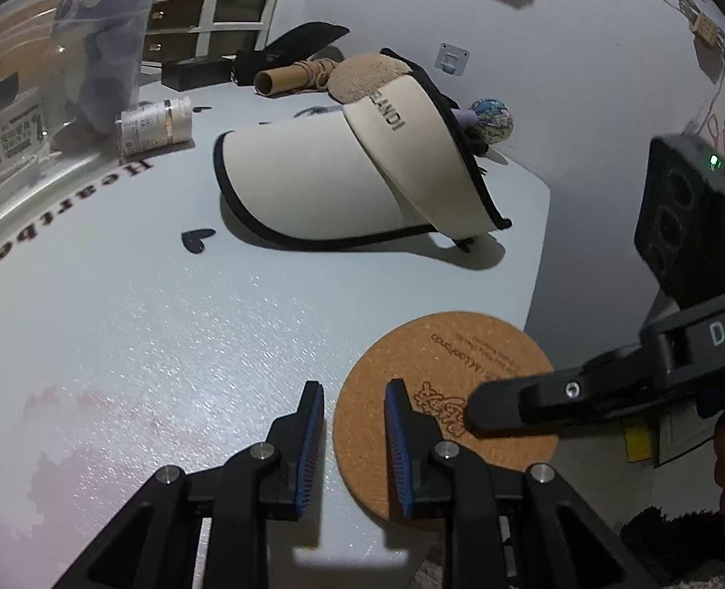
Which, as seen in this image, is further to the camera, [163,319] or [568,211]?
[568,211]

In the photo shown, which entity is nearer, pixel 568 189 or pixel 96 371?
pixel 96 371

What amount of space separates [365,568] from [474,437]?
0.248 feet

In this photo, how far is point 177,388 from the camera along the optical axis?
0.418 feet

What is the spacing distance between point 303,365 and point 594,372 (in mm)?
130

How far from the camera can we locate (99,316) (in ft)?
0.439

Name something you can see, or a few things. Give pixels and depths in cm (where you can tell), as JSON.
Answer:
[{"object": "cream sun visor", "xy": [357, 178], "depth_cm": 19.4}, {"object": "pale tabletop", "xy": [151, 329], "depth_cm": 14.1}, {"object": "round cork coaster", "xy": [459, 368], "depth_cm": 12.5}, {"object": "clear plastic container", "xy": [22, 88]}, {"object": "purple plush", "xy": [100, 46]}, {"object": "small white bottle", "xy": [153, 126], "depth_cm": 21.7}]

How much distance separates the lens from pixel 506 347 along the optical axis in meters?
0.126

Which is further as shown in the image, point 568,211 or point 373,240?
point 568,211

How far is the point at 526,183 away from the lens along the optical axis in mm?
433

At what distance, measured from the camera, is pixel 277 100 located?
39.1 centimetres

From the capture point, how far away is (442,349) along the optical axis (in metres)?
0.132

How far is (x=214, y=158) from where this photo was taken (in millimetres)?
185

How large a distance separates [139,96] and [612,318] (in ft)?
3.234

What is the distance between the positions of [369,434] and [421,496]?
54 millimetres

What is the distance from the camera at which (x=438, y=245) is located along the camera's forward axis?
0.822ft

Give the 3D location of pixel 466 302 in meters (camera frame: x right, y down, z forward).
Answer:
(0.074, 0.005, 0.217)

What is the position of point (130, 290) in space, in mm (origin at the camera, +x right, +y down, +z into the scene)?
(-137, -4, 150)
